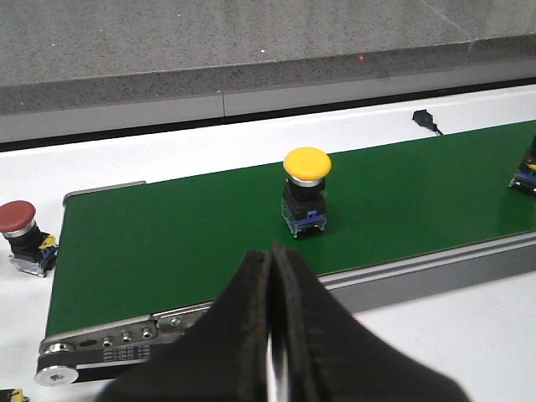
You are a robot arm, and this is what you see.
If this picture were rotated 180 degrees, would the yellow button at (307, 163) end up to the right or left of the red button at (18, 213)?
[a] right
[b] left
[b] left

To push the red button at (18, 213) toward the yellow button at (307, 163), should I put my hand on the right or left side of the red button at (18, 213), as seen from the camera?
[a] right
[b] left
[b] left

